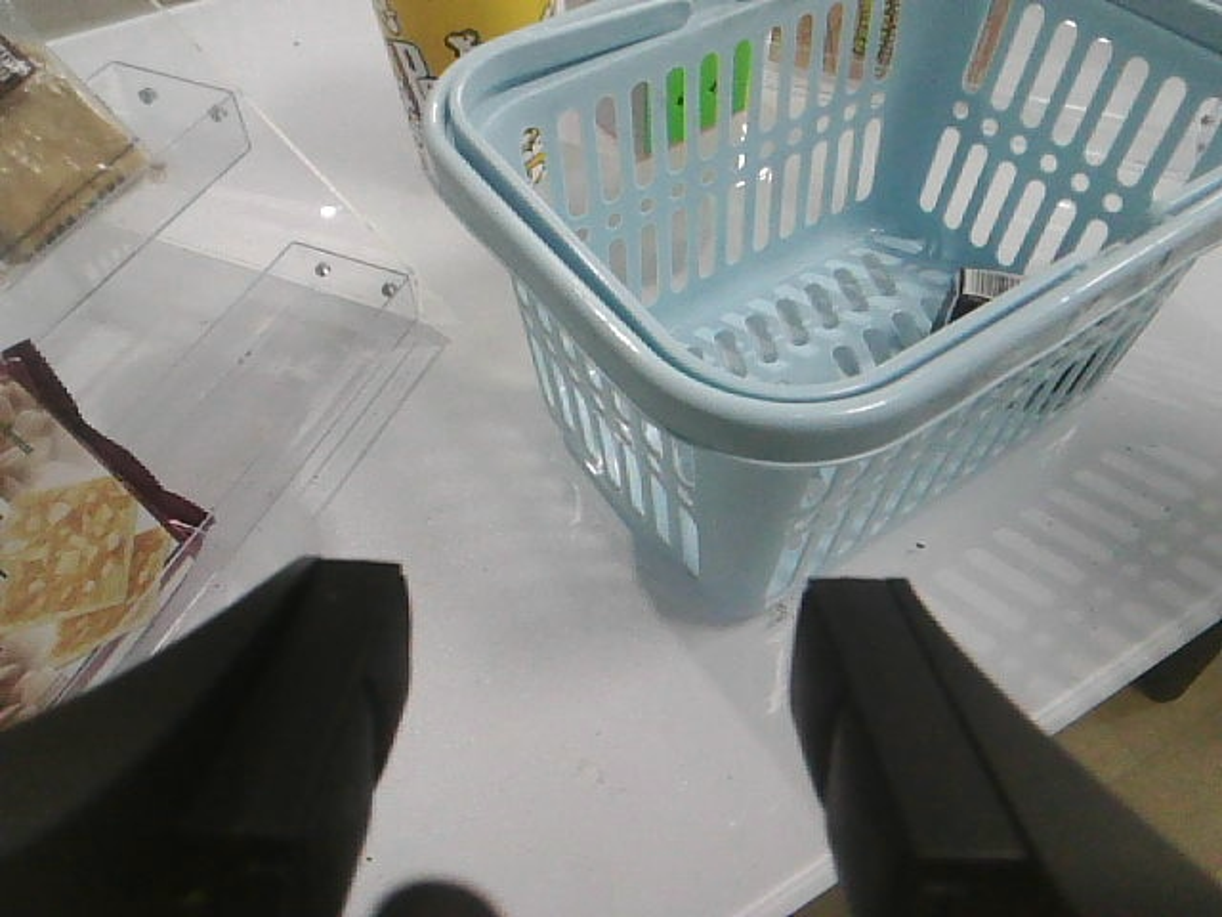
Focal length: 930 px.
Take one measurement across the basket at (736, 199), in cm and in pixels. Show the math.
Actual span: about 27.8 cm
Edges: (522, 306), (1158, 306)
Span in pixels = 1158 - 522 = 636 px
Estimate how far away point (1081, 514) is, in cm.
44.7
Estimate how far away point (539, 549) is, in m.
0.444
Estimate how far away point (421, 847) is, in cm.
36.2
